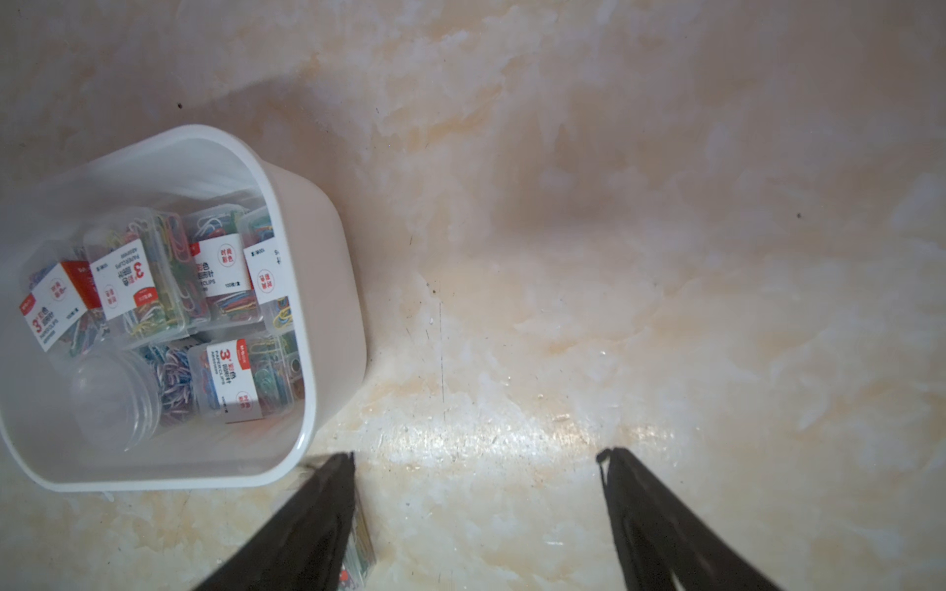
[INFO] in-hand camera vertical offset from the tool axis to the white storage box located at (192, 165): 6.5 centimeters up
